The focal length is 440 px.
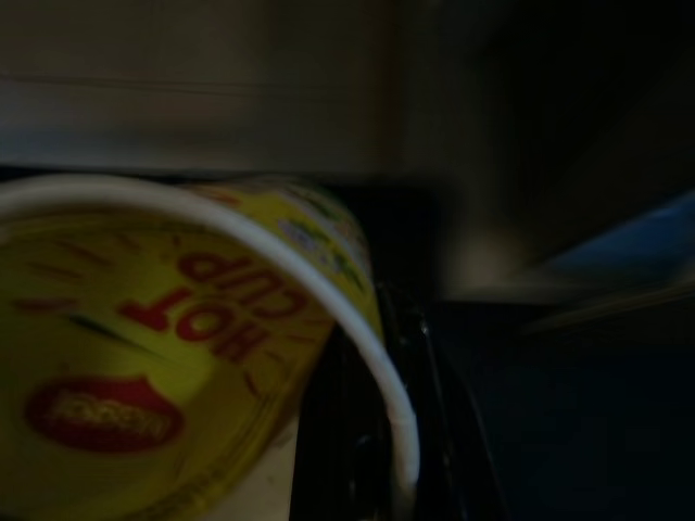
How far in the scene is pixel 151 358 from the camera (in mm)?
97

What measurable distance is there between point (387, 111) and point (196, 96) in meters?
0.367

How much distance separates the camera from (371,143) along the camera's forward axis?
0.799 m

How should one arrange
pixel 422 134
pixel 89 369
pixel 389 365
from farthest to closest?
pixel 422 134 → pixel 89 369 → pixel 389 365

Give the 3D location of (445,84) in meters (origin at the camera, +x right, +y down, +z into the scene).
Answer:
(0.180, -0.326, 0.826)

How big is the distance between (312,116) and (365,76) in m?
0.131

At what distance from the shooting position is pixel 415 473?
0.204 feet

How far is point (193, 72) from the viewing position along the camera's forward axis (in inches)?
33.52

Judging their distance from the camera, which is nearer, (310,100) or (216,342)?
(216,342)

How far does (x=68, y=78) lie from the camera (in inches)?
33.93

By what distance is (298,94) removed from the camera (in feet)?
2.719

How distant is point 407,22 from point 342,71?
6.69 inches

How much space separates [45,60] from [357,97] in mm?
635

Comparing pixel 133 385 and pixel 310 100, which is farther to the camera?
pixel 310 100

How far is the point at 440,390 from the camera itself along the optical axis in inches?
2.66

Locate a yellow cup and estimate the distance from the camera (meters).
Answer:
[163, 346], 0.098 meters

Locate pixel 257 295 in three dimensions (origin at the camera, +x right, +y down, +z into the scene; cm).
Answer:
(-2.0, 0.9, 9.6)

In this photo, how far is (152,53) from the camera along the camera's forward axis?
866 millimetres
